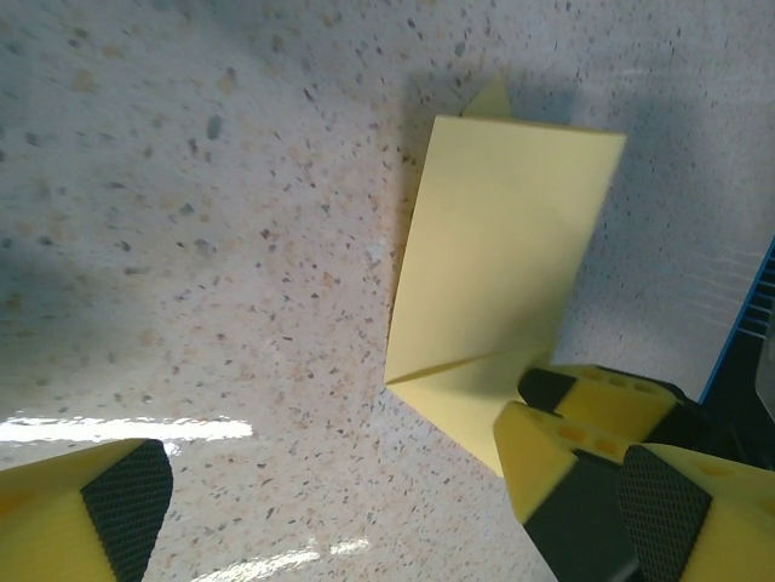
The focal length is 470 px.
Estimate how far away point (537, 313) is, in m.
0.208
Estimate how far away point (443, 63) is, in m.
0.148
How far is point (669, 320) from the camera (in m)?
0.407
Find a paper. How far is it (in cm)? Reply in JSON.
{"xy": [512, 190], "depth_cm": 17.0}
